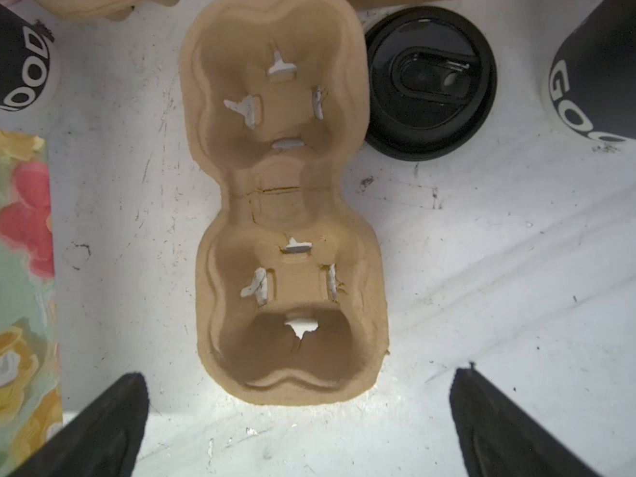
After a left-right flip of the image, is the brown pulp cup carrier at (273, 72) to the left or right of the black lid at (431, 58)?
Right
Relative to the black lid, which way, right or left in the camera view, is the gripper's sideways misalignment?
Left
